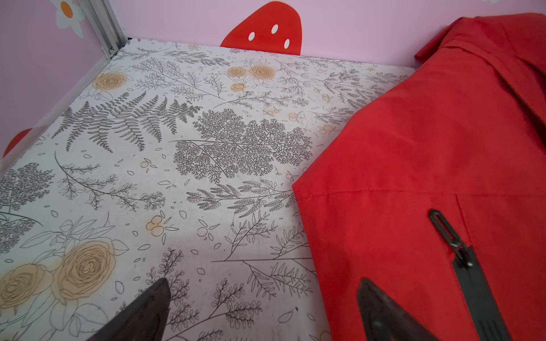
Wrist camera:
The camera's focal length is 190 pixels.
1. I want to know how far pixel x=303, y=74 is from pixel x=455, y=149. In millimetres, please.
222 millimetres
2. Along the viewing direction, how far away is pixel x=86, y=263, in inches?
6 inches
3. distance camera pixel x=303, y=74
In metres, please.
0.31 metres
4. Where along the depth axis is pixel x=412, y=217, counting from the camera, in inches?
6 inches
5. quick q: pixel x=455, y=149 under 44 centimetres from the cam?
Yes
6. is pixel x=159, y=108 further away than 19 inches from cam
No
